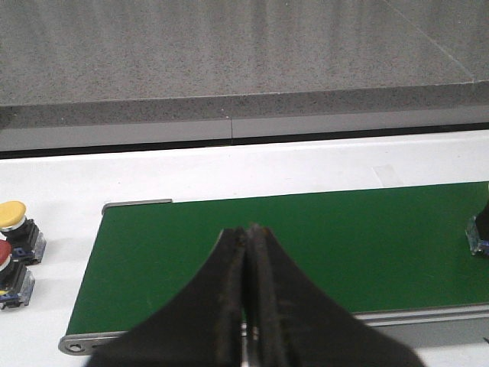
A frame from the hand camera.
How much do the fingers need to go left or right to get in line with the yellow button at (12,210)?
25.2 cm left.

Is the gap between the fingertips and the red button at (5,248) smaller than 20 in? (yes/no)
Yes.

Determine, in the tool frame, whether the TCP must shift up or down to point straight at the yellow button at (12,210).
Down.

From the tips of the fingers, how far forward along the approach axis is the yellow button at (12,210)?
28.2 cm.

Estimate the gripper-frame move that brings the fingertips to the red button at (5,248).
23.6 cm left / 13.7 cm down / 23.3 cm forward.

